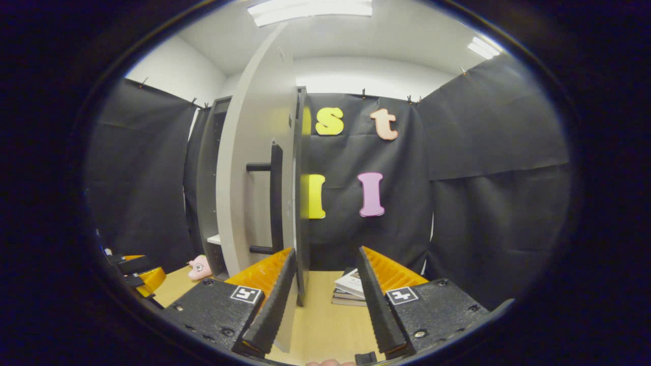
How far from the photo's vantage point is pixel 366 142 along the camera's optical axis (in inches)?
35.24

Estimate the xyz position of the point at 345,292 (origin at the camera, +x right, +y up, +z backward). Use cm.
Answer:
(7.3, -45.4, -49.8)

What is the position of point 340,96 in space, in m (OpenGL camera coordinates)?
(0.095, 0.693, -0.942)

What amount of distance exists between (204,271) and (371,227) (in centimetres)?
82.0

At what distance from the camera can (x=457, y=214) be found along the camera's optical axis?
24.72 inches

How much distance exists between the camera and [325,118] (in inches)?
36.83

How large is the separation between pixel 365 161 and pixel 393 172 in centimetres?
17.7

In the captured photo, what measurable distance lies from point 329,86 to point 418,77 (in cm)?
78.2

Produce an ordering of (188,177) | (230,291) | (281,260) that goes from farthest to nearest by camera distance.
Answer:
1. (188,177)
2. (281,260)
3. (230,291)

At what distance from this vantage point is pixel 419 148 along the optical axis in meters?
0.843

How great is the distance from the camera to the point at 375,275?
89 mm

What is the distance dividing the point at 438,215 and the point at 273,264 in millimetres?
954

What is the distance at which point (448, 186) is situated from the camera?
0.695m

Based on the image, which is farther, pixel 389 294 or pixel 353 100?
pixel 353 100

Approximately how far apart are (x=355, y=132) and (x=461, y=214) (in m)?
0.794

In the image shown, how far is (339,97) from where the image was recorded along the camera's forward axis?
94.3cm

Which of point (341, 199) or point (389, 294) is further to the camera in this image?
point (341, 199)

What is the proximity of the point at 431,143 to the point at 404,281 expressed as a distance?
3.215ft

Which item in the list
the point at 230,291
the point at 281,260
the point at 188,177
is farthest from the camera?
the point at 188,177

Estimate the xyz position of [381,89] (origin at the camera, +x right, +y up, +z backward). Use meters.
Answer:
(0.389, 0.785, -0.921)

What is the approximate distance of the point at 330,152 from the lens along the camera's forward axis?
0.923 metres

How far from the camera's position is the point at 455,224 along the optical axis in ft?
2.078

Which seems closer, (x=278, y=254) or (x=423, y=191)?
(x=278, y=254)
